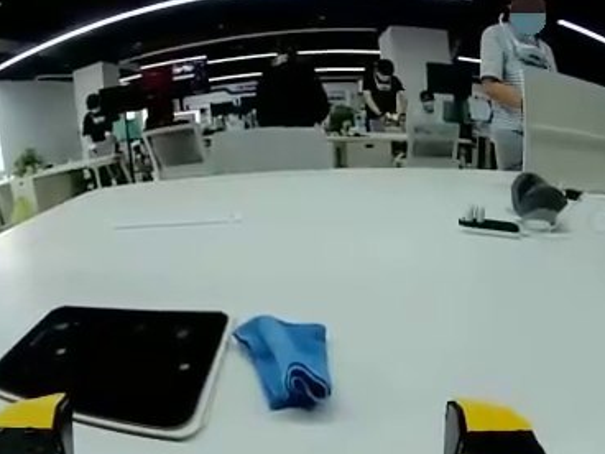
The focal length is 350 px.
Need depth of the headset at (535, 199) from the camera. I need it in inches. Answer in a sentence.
The depth is 22.7 inches.
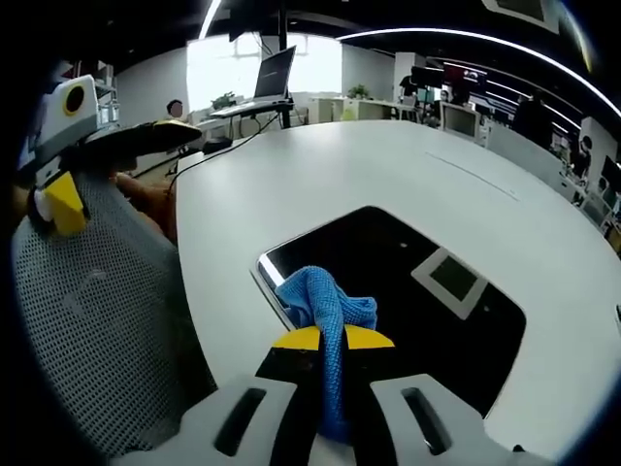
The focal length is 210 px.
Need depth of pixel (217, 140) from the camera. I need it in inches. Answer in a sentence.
The depth is 20.4 inches.
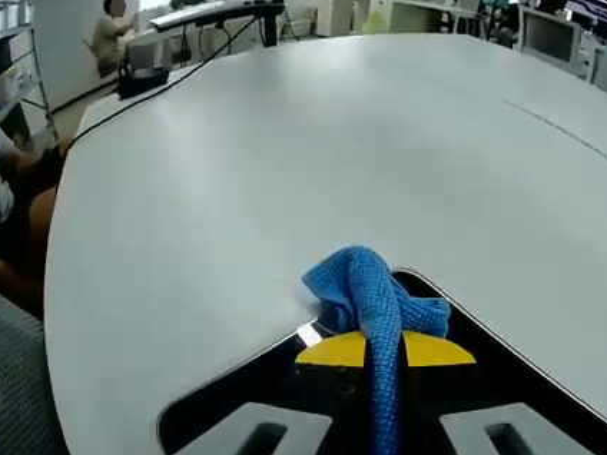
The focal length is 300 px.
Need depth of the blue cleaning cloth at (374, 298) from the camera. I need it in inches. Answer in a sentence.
The depth is 4.4 inches.
